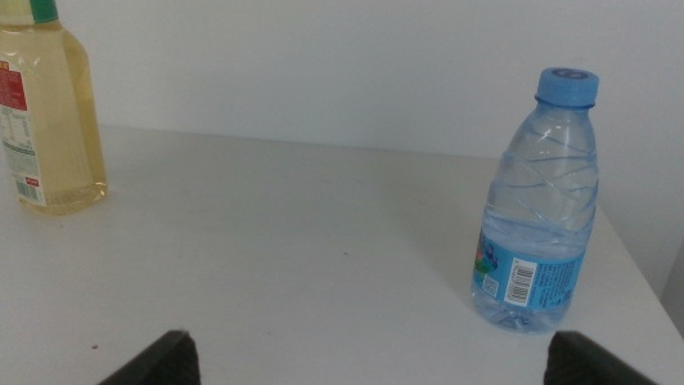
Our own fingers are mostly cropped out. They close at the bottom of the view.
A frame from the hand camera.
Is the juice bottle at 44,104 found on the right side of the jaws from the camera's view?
nope
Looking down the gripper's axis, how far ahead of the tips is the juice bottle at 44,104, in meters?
0.331 m
